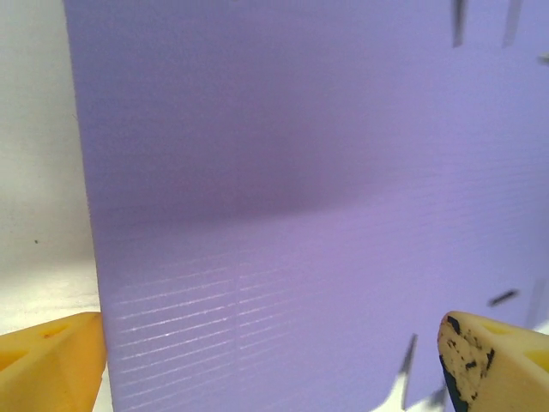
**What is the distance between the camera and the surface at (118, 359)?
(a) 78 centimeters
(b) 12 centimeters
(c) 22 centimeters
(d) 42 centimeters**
(b)

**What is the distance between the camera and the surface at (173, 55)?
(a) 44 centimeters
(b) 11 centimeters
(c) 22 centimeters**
(b)

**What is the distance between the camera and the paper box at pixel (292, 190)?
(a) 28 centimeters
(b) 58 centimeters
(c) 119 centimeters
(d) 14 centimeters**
(d)

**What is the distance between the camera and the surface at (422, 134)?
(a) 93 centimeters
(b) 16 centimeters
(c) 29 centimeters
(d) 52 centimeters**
(b)

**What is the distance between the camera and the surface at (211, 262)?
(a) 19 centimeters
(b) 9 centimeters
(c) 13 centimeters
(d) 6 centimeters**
(c)

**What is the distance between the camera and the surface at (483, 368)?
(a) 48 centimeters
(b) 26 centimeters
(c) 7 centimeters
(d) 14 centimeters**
(c)

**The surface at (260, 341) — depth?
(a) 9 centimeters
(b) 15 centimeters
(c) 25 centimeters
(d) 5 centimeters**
(b)

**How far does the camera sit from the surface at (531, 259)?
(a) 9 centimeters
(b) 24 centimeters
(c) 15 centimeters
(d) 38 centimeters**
(b)

